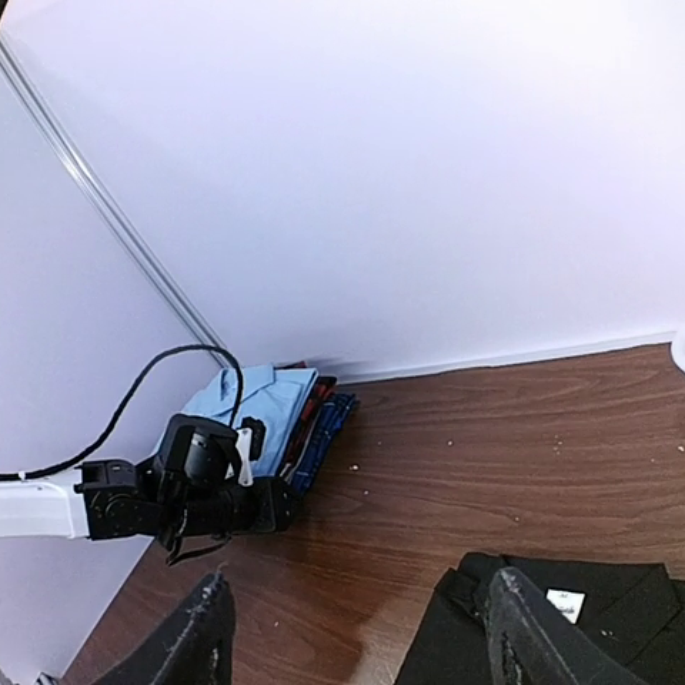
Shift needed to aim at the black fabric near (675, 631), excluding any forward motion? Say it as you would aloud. Twenty-three centimetres right and twenty-one centimetres down
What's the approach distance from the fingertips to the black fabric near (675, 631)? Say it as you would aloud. Nine centimetres
